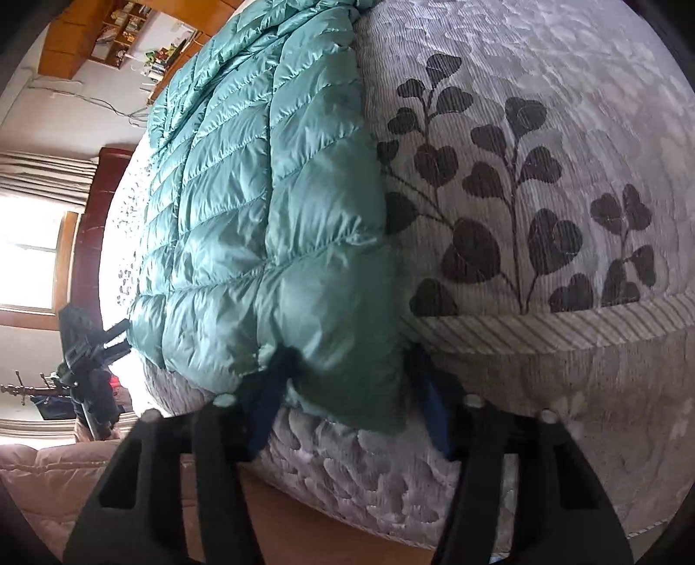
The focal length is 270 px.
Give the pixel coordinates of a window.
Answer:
(31, 234)

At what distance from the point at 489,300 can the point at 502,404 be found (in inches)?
1.75

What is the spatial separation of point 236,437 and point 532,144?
157 mm

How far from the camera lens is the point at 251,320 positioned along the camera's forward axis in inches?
5.42

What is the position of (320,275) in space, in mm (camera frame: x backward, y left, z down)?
(-106, 11, -4)

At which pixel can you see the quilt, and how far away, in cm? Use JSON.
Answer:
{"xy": [542, 130], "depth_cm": 7.9}

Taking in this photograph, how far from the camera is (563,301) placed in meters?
0.08

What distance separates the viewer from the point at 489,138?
0.310 ft

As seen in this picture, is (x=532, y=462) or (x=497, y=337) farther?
(x=497, y=337)

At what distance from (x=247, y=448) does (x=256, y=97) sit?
0.25 meters

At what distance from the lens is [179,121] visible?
0.28m

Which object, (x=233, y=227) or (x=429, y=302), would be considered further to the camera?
(x=233, y=227)

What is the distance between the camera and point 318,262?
109 millimetres

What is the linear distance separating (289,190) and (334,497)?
0.19 metres

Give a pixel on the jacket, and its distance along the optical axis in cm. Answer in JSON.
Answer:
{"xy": [243, 195], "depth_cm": 16.7}

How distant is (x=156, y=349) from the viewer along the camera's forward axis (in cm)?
22.3

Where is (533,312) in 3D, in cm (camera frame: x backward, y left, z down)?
(-8.6, -7.4, 1.0)

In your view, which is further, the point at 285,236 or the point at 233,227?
the point at 233,227

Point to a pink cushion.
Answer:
[44, 478]

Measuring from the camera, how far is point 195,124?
10.39 inches

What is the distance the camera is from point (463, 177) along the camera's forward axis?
0.10 metres
